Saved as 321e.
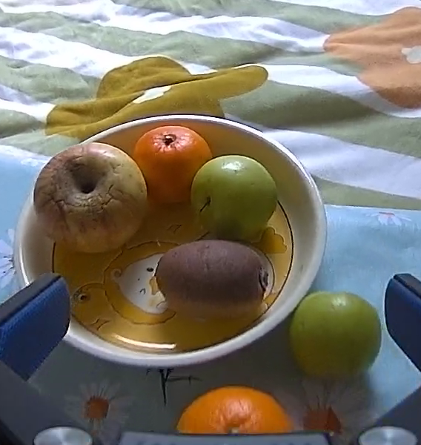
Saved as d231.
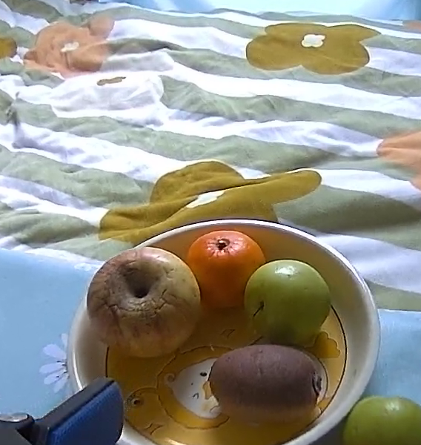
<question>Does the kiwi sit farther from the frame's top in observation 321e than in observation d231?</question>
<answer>No.</answer>
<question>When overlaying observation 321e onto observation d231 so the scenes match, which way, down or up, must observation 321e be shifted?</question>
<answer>Down.</answer>
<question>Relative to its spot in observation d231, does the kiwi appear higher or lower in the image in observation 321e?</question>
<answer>Higher.</answer>
